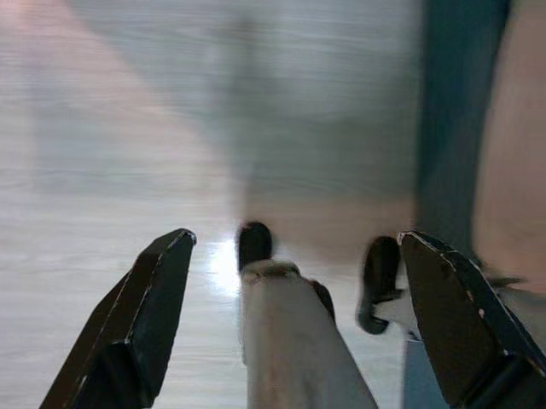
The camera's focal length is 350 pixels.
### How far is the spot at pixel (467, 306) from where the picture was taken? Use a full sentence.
The camera sees the spot at pixel (467, 306) at a depth of 7.6 centimeters.

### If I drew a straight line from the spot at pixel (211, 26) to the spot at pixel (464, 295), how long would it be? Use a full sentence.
A straight line from the spot at pixel (211, 26) to the spot at pixel (464, 295) would be 66.7 centimeters long.

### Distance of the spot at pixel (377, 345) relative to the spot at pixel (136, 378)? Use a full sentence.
From the spot at pixel (136, 378) to the spot at pixel (377, 345) it is 67.5 centimeters.

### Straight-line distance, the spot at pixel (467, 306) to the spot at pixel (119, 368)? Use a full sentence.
A string stretched from the spot at pixel (467, 306) to the spot at pixel (119, 368) would measure 7.4 centimeters.

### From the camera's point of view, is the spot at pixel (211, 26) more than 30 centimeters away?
Yes

